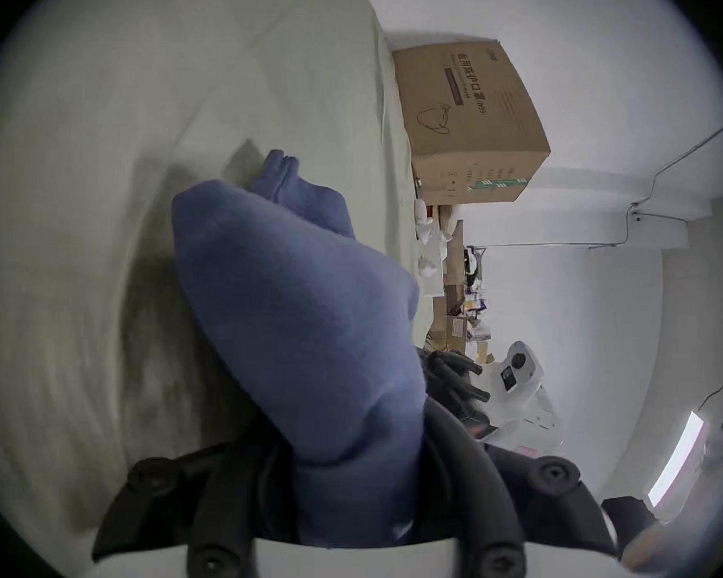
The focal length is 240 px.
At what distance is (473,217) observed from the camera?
281.2 centimetres

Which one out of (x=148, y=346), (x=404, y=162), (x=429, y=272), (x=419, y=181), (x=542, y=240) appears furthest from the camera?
(x=542, y=240)

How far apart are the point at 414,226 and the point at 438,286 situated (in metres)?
0.301

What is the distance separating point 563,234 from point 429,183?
9.593ft

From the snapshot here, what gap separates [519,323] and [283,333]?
3394mm

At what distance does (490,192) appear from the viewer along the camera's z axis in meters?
0.937

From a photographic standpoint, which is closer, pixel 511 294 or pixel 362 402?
pixel 362 402

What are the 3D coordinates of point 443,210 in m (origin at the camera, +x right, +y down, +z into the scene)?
(0.489, -0.462, 1.319)

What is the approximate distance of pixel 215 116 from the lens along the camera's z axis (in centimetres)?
6.0

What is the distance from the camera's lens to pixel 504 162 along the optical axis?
65.7 cm

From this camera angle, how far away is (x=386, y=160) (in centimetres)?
31.1

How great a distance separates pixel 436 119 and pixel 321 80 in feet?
2.411

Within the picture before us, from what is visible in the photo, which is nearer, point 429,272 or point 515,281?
point 429,272

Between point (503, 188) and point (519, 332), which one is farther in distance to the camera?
point (519, 332)

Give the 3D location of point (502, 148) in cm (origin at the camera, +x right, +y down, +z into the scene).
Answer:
(45.6, -44.8, 59.6)

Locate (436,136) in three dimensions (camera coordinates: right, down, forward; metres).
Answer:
(0.254, -0.506, 0.664)

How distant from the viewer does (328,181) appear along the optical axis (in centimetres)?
14.6

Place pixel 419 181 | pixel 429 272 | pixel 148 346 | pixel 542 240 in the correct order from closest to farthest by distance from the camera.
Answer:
pixel 148 346 → pixel 429 272 → pixel 419 181 → pixel 542 240

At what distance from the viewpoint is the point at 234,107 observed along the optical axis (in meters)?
0.067

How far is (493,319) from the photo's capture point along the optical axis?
2802 millimetres

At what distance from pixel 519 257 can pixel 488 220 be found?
0.645m

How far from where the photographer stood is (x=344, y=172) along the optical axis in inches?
6.80

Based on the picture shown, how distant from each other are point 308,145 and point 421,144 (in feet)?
2.373
